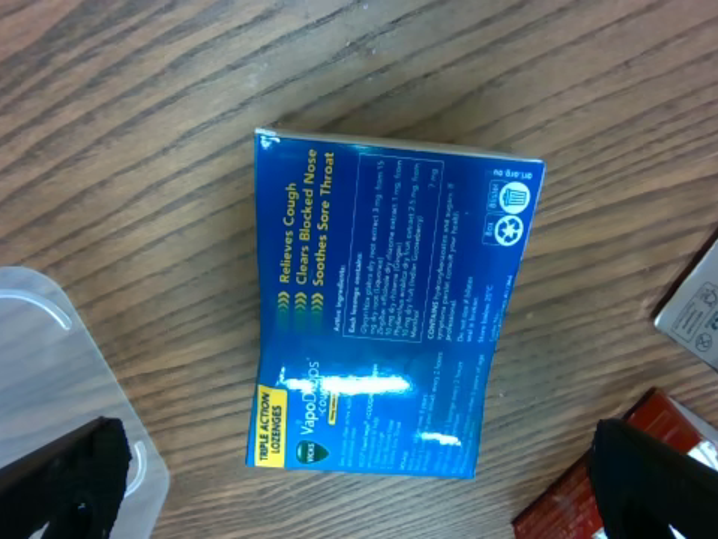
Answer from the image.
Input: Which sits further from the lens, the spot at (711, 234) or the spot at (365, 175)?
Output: spot at (711, 234)
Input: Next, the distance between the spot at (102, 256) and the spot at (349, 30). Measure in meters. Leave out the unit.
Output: 0.115
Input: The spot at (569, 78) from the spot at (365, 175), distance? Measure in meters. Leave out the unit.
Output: 0.077
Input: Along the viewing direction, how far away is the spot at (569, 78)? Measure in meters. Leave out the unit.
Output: 0.155
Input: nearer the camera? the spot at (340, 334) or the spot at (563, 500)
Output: spot at (340, 334)
